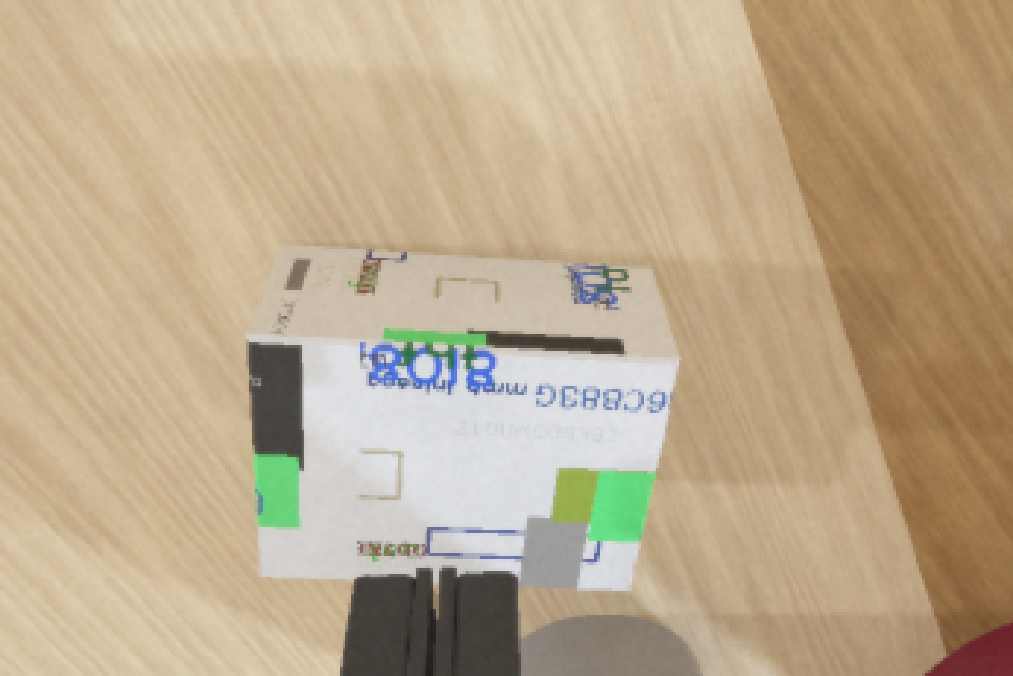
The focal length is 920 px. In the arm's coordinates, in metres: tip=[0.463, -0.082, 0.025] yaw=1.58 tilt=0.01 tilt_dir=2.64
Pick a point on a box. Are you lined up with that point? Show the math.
Box: at (455, 417)
Going straight down, the gripper lands at: (445, 489)
Offset right in the image ≈ 0.002 m
Offset up in the image ≈ 0.015 m
Image right, in the arm's axes = (cos(yaw), sin(yaw)) = (cos(1.58), sin(1.58)) = (-0.009, 1.000)
Image up, in the arm's axes = (-sin(yaw), cos(yaw)) = (-1.000, -0.009)
Move = offset right × image right + offset up × image up = 0.002 × (-0.009, 1.000) + 0.015 × (-1.000, -0.009) = (-0.015, 0.002) m
New position = tip + move = (0.463, -0.082) + (-0.015, 0.002) = (0.448, -0.080) m
Length of the move = √((-0.015)² + 0.002²) = 0.015 m
Lined up (within 0.02 m)? 0.015 < 0.02, so yes
